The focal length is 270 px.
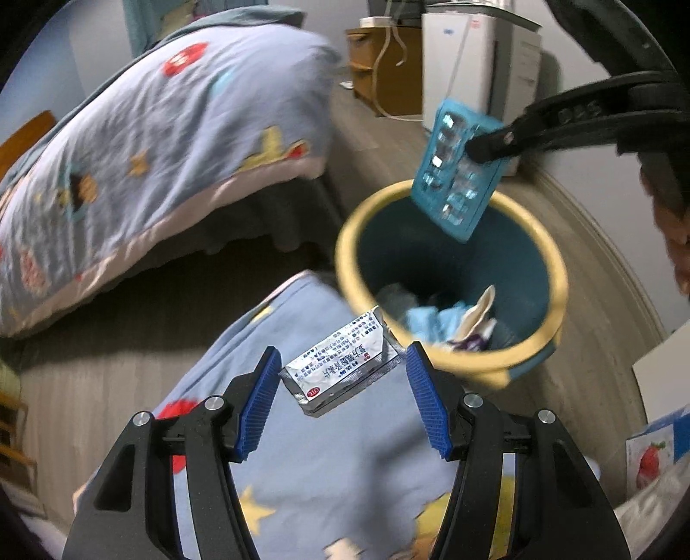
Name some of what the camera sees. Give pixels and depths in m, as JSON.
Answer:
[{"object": "teal pill pack", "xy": [457, 172], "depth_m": 0.167}, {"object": "blue quilt", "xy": [328, 465], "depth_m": 0.180}, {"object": "silver foil sachet", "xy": [343, 360], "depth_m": 0.117}, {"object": "teal bin", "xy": [449, 280], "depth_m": 0.449}]

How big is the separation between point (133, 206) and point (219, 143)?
20.8cm

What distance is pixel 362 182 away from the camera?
79.4cm

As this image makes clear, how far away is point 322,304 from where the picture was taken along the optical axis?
0.264 meters

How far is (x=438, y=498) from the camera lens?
15.1 cm

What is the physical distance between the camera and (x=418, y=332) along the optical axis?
365 millimetres

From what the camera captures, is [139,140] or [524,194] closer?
[139,140]

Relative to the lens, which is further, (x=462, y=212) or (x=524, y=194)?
(x=524, y=194)

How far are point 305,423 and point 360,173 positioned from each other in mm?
798

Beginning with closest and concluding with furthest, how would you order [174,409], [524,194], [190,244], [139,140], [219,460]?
[219,460] < [174,409] < [139,140] < [190,244] < [524,194]

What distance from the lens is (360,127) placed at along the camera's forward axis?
108.1 centimetres

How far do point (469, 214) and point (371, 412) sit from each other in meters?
0.176

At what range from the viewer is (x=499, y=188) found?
742mm

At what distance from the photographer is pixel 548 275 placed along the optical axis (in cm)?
24.1

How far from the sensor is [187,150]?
26.3cm

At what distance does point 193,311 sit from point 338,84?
2106mm

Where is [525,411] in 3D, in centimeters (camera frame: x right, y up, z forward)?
(33.7, -23.6, 36.8)

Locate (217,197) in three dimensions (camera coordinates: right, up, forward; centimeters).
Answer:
(-14.7, 10.2, 27.2)
